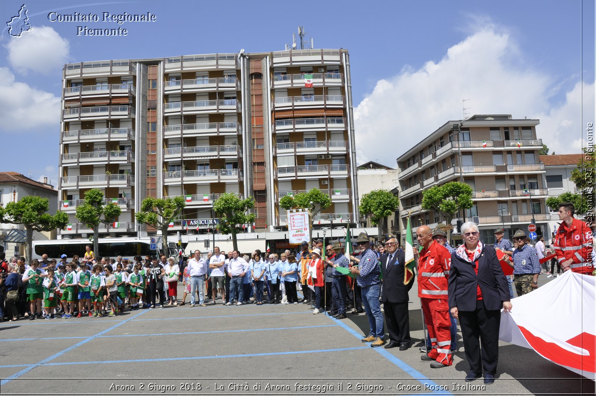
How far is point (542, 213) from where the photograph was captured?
183 feet

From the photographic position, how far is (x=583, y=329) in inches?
212

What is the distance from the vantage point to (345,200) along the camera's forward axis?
169 feet

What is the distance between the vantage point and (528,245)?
409 inches

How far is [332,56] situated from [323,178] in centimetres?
1498

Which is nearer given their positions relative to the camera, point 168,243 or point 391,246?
point 391,246

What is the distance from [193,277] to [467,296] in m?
12.7

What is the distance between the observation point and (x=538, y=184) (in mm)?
56250

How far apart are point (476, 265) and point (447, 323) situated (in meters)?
1.22

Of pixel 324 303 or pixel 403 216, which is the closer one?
pixel 324 303

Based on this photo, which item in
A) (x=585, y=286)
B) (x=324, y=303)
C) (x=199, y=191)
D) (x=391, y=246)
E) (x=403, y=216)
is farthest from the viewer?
(x=403, y=216)

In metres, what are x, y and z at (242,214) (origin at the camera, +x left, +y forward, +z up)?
(5.21, 41.75, -1.51)

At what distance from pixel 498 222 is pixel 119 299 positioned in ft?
161

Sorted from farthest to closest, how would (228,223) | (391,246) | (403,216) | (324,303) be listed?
(403,216), (228,223), (324,303), (391,246)

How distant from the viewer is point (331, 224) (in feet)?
129

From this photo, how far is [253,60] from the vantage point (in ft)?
185

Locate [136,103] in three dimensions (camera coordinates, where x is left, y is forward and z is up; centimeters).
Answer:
(1974, 5416, 1161)

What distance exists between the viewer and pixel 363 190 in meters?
74.2

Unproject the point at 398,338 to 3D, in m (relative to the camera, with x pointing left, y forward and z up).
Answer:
(-1.77, 7.84, -2.48)

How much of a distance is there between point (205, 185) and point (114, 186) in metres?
10.9

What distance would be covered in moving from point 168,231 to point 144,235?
3718 millimetres

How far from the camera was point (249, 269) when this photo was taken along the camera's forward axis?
1662cm

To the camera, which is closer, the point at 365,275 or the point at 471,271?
the point at 471,271
